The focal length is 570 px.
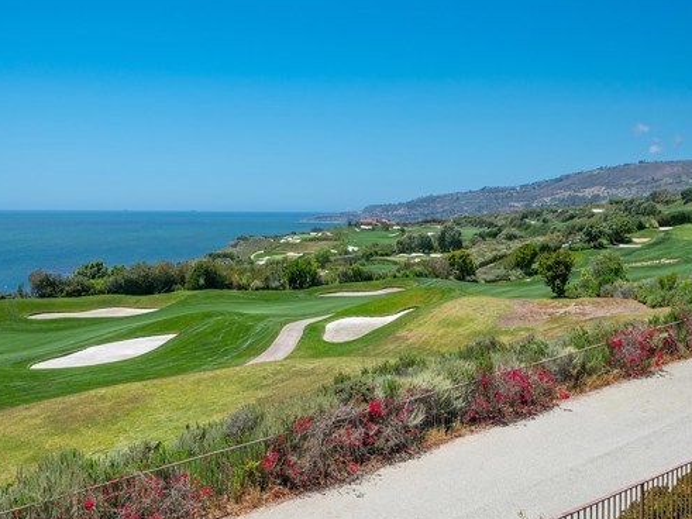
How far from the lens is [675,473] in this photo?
7.70m

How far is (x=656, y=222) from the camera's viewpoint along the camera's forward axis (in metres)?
69.3

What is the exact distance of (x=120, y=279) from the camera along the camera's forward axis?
4831 cm

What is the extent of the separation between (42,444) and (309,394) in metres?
7.59

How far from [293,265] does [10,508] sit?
44588 millimetres

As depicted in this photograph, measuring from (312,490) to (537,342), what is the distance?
26.0 feet

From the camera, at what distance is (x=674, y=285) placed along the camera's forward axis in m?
24.0

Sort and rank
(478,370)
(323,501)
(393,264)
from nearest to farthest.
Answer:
1. (323,501)
2. (478,370)
3. (393,264)

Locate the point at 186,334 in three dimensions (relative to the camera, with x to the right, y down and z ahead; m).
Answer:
(-7.45, 3.53, 26.56)

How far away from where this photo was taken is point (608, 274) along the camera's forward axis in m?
31.3

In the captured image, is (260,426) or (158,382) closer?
(260,426)

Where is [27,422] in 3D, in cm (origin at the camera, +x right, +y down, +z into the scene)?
(-854, 437, 1524)

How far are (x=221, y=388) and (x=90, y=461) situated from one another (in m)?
8.66

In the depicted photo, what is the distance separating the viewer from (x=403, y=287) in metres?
44.5

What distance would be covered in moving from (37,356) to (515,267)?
4060 centimetres

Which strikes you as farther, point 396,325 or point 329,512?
point 396,325

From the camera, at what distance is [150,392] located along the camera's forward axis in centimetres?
1653

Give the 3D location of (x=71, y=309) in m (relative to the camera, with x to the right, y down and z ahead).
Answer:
(-19.09, 3.48, 39.47)

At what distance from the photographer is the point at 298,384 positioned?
16.2 metres

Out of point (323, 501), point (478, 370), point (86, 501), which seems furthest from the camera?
point (478, 370)

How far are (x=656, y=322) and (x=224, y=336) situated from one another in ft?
58.7

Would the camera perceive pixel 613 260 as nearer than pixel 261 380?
No

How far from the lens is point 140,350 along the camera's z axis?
26068mm
